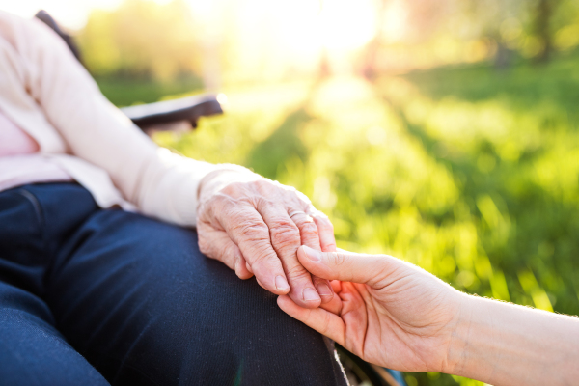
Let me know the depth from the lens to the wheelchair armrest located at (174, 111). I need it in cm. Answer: Roughly 57.0 cm.
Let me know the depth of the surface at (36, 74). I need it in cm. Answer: Roughly 38.8 cm.
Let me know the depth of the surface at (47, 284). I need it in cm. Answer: Roughly 30.6 cm.
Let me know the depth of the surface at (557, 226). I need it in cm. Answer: Roughly 60.1 cm.
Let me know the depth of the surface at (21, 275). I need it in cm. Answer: Roughly 28.7 cm.
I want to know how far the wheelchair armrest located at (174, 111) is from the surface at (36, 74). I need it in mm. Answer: About 198 mm, straight-line.
